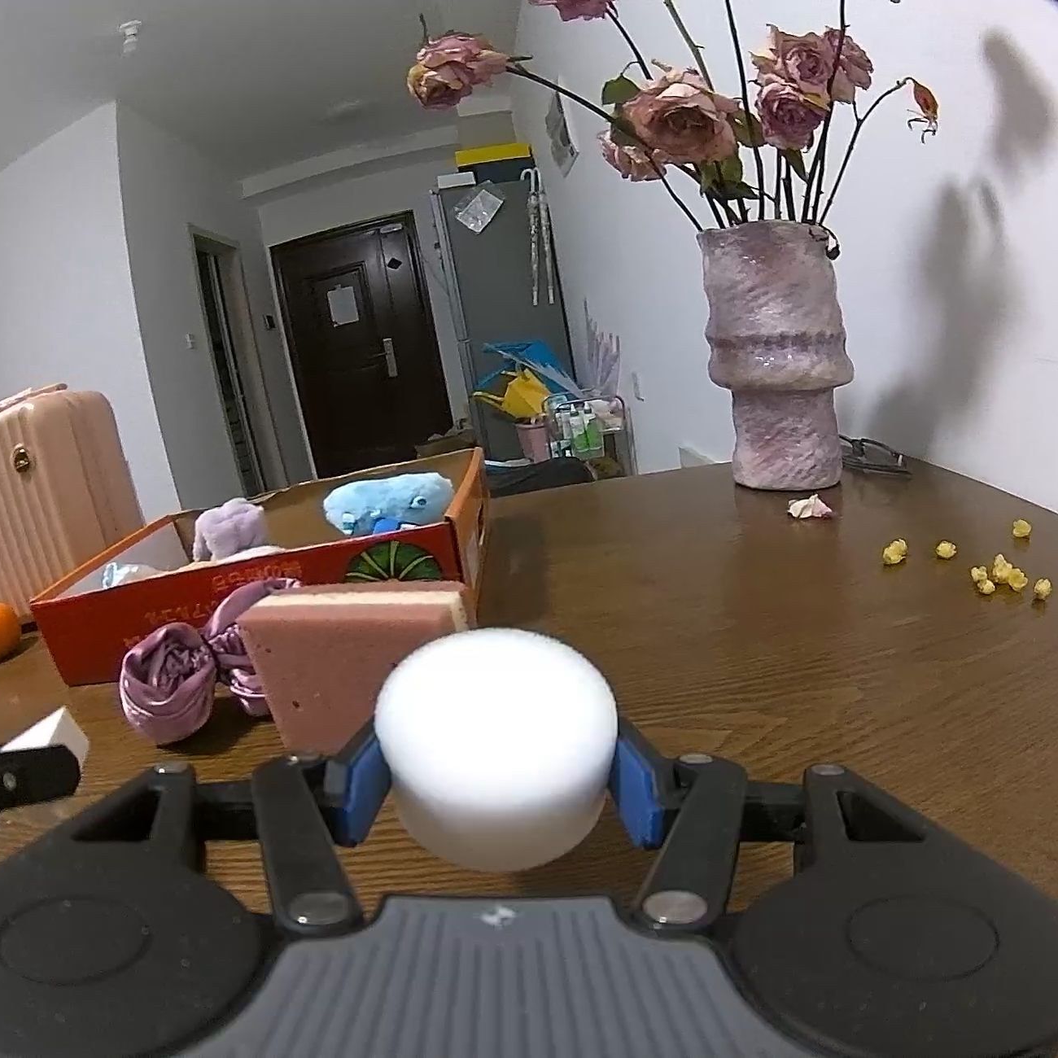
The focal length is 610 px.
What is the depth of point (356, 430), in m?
4.726
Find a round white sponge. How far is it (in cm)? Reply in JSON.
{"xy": [496, 745], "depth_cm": 11.8}
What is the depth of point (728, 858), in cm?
6.6
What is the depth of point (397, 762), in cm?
11.9
